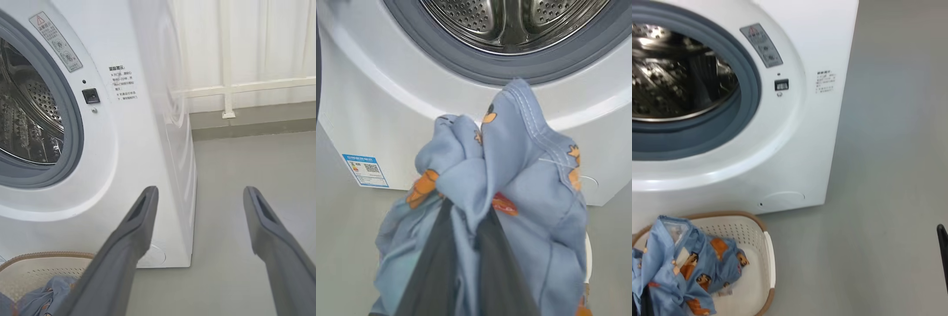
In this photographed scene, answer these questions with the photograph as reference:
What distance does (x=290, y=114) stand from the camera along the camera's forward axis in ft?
3.334

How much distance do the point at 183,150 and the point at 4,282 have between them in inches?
20.22

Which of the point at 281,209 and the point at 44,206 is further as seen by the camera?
the point at 281,209

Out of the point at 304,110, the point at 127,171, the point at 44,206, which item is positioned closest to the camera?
the point at 127,171

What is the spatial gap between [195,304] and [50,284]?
341 millimetres

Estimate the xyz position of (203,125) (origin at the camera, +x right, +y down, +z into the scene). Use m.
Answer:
(0.236, -0.166, 1.089)

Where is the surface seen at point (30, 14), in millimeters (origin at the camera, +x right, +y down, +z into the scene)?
(-167, -188, 301)

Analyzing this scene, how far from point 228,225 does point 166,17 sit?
1.847ft

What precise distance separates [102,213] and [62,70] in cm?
27.6

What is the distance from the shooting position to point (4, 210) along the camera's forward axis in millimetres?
528

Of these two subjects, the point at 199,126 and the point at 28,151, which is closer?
the point at 28,151

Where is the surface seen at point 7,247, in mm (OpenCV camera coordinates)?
(-378, 227, 597)

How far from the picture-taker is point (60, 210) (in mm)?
507

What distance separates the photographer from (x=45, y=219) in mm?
513

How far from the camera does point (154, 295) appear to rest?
522 mm

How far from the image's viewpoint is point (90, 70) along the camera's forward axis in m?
0.327

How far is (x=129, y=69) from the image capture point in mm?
299

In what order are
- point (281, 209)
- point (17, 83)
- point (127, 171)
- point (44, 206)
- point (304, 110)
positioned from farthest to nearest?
point (304, 110)
point (17, 83)
point (281, 209)
point (44, 206)
point (127, 171)

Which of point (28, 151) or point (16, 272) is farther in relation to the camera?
point (28, 151)

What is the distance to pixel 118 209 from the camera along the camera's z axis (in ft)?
1.487

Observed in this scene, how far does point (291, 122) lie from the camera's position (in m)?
0.969

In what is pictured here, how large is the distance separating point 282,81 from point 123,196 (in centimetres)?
98.3

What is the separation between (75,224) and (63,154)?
0.171 meters
